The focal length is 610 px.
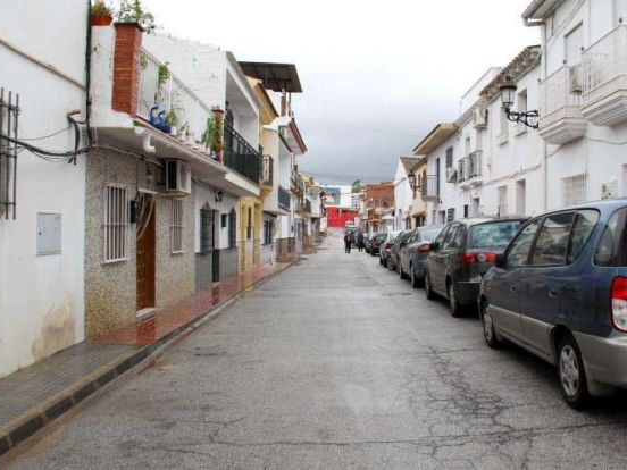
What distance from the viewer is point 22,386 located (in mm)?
5540

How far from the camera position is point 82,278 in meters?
7.64

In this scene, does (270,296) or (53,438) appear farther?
(270,296)

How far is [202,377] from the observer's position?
6364mm

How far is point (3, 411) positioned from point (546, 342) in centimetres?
453

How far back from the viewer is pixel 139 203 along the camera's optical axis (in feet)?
32.1

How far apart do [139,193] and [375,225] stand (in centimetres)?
7099

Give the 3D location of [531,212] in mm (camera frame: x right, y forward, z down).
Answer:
(5763, 16004, -587)

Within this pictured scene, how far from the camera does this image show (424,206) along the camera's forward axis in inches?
1349

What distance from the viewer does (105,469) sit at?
12.7 feet

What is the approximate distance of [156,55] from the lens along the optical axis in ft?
45.2

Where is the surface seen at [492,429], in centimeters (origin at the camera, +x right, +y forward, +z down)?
(132, 446, 144)

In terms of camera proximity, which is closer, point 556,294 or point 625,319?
point 625,319

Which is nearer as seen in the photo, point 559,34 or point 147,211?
point 147,211

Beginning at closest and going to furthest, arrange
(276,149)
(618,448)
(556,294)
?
(618,448) < (556,294) < (276,149)

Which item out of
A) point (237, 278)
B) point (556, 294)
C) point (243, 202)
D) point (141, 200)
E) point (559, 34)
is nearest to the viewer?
point (556, 294)

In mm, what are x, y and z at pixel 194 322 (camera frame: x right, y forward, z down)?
(-1941, 9921, 1440)

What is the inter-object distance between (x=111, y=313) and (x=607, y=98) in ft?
29.4

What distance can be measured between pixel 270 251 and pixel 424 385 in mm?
24271

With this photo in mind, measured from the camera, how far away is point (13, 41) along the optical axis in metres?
5.87

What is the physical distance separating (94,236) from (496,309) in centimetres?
515

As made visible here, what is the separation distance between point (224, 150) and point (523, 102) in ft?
29.2

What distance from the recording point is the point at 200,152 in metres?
11.2
